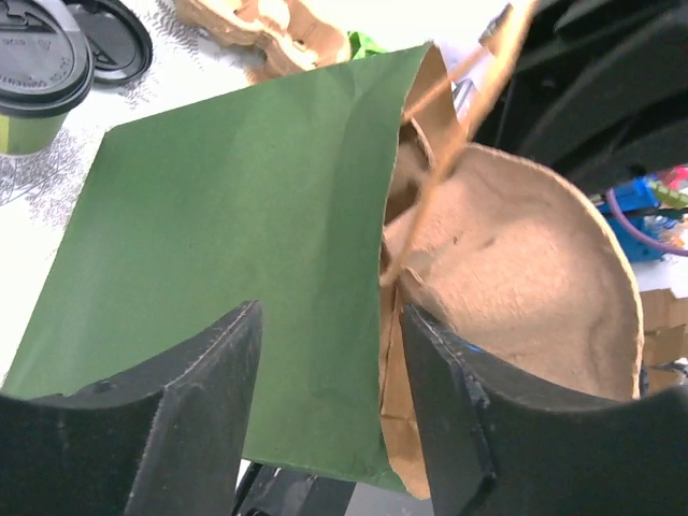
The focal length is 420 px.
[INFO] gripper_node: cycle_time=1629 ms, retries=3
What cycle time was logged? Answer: 1629 ms
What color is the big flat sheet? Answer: Dark green
Given pixel column 185, row 295 and pixel column 413, row 26, return the one farther from the camera. Answer: Pixel column 413, row 26
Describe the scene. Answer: Two dark gripper fingers reach in from the bottom of the view, near a large green sheet and a brown, bowl-like cardboard object. A lidded cup, a separate black lid and a molded carton sit on a white surface with dark markings. Other colorful items and a cardboard box are visible at the right.
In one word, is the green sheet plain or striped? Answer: Plain
